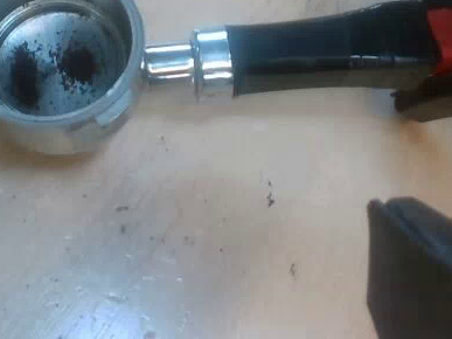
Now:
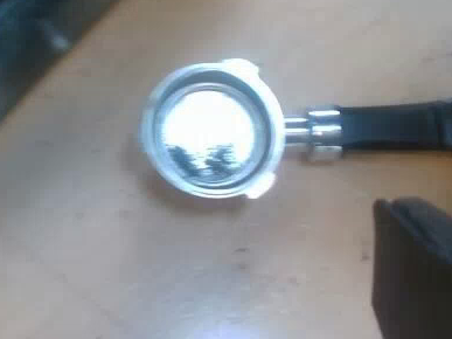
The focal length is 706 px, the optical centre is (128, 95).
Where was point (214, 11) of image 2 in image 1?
out of view
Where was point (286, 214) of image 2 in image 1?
[174, 160]
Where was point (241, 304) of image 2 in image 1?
[124, 278]
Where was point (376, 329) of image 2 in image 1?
[289, 290]
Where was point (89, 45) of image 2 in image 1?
out of view
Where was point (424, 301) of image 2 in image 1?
on the gripper
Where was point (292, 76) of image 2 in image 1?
out of view
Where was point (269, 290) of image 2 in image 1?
[158, 256]
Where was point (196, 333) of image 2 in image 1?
[68, 322]
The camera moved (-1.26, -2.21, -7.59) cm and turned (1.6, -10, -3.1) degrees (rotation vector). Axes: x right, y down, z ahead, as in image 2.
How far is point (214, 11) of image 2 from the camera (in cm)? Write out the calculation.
In image 1: out of view, so can't triangulate
Depth by eye ≈ 38.0 cm
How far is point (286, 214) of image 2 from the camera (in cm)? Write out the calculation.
In image 1: (174, 160)
Lens distortion: small
With the camera's turn undone = (174, 160) rotated by (-1.6, 10, 3.1) degrees = (296, 188)
Shift in y = 188 - 214 = -26 px
Pixels from centre = 188 - 95 = 93 px
Depth = (focal length * move down - pixels from centre * move ahead) / shift = (706 * (-2.21) - 93 * (-7.59)) / (-26) = (-1560.26 - (-705.87)) / (-26) = -854.39 / (-26) = 32.9 cm
